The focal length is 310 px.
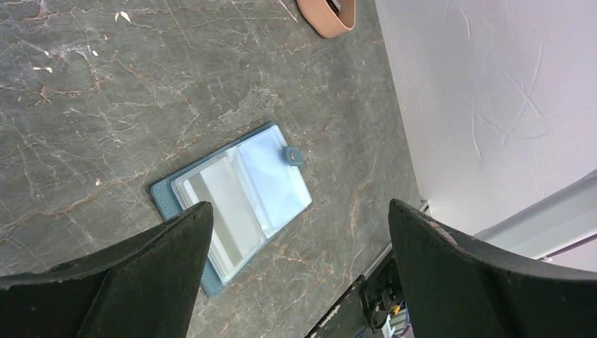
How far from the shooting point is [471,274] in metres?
0.075

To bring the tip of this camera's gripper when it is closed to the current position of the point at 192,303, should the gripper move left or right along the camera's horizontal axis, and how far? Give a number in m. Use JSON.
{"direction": "left", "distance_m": 0.042}

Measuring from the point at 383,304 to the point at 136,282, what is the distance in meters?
0.444

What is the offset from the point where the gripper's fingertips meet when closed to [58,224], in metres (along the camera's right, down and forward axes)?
(-0.143, 0.014, 0.029)

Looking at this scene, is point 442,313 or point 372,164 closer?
point 442,313

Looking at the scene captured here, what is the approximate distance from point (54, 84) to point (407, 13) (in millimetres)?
687

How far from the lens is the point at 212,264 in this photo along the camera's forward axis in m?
0.243

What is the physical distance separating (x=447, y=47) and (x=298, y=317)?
2.017 ft

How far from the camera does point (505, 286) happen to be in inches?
2.48

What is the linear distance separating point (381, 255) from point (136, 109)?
424mm

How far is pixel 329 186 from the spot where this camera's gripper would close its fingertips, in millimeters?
267

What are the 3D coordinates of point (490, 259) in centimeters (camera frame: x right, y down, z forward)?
(4.7, 2.3, 7.6)

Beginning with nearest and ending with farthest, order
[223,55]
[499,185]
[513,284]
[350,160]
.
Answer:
[513,284], [223,55], [350,160], [499,185]

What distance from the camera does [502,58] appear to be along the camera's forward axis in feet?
1.966

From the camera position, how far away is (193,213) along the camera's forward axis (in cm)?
12.2

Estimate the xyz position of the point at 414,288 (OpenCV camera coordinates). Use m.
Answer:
(0.042, 0.044, 0.114)

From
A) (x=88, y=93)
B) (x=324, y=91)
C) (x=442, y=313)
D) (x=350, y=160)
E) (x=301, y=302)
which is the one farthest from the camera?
(x=350, y=160)

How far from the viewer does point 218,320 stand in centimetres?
25.1

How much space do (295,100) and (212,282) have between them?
0.766 ft

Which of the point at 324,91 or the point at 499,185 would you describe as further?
the point at 499,185

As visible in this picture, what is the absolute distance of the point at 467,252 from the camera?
3.24 inches

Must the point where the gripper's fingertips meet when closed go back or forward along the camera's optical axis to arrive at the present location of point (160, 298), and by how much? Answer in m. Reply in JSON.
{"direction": "back", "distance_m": 0.056}

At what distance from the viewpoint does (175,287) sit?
0.342 feet

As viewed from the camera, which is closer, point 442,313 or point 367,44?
point 442,313

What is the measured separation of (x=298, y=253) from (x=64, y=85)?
0.844ft

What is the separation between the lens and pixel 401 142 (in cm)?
67.5

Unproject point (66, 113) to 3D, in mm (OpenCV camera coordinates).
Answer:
(-149, -35, 189)
